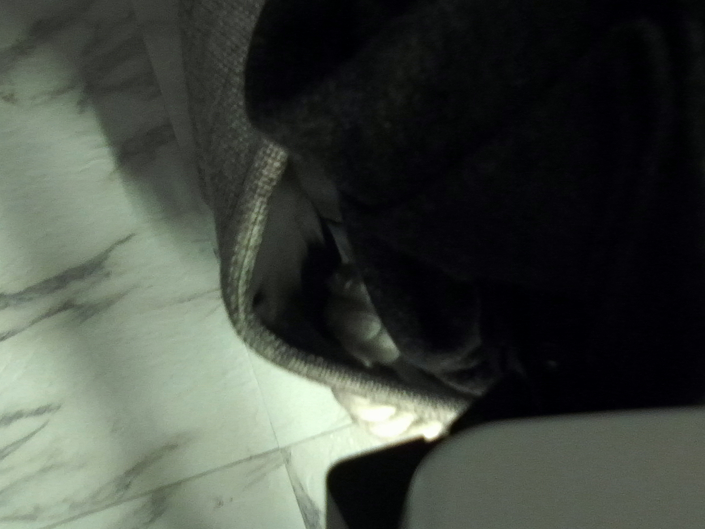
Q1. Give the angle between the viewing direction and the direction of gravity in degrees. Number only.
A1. 27

